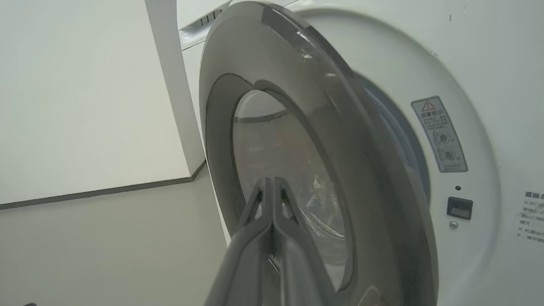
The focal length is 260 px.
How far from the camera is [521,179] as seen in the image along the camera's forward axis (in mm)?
208

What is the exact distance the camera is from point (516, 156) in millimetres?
205

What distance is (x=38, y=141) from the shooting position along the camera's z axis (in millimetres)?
1443

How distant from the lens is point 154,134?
145.0 centimetres

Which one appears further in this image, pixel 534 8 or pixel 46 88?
pixel 46 88

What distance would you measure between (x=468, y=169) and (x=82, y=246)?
1396 millimetres

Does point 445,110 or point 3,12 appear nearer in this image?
point 445,110

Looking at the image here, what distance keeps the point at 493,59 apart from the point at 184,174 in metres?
1.55

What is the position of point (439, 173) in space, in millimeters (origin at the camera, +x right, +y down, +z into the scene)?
(170, 21, 266)

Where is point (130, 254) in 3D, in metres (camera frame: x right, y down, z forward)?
(-0.573, 0.410, 1.018)

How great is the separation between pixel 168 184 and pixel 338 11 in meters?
1.58

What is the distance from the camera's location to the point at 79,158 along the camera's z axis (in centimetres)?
150.0

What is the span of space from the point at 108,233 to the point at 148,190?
45.7 centimetres

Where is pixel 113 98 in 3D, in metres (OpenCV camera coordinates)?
(-0.883, -0.303, 1.373)

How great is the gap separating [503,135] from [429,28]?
10.7cm

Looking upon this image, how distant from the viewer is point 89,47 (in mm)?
1258

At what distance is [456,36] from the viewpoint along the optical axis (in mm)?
206

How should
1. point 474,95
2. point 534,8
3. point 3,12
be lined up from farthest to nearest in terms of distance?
point 3,12
point 474,95
point 534,8

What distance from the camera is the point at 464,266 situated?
0.895ft

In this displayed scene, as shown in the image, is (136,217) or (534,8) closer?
(534,8)

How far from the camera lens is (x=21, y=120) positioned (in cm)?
138.4

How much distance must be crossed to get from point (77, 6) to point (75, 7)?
0.042 ft

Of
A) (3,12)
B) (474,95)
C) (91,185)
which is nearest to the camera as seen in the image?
(474,95)
